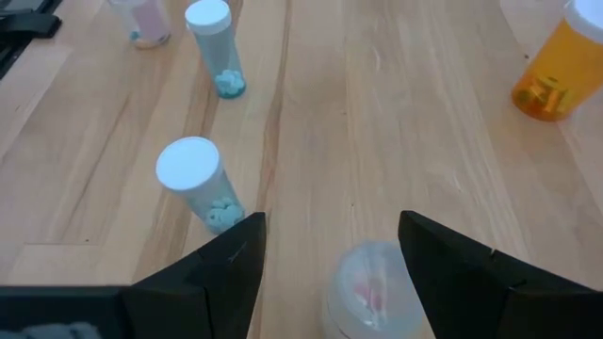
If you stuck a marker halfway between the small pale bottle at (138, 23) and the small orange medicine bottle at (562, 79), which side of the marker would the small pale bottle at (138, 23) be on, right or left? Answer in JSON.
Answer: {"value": "left"}
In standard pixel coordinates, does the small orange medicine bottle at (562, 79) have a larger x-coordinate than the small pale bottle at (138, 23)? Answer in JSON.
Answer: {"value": "yes"}
